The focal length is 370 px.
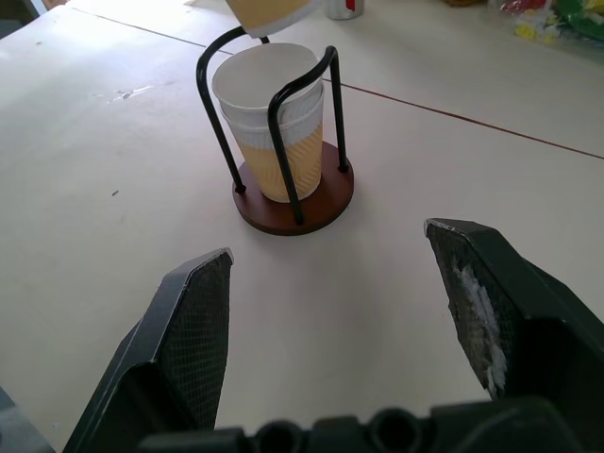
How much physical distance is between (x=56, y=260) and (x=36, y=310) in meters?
0.04

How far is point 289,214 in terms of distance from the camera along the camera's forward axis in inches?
11.28

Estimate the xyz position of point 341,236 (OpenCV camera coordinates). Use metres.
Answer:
(0.033, 0.008, 0.279)

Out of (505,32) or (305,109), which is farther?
(505,32)

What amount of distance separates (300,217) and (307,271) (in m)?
0.04

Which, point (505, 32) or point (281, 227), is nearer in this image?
point (281, 227)

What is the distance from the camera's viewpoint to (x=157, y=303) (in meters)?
0.07

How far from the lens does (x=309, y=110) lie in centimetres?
23.0

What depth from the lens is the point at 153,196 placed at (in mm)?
318

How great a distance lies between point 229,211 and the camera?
0.30 m

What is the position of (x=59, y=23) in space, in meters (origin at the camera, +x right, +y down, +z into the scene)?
(-0.353, -0.303, 0.548)

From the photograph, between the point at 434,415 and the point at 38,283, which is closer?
the point at 434,415

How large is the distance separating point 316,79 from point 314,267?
124 mm

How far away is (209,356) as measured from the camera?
0.08 metres

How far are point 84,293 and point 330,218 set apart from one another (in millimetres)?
190

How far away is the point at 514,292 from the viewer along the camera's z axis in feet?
0.20

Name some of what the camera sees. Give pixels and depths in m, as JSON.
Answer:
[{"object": "nested cups", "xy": [255, 140], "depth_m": 0.237}]

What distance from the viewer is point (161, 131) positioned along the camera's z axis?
37.1cm
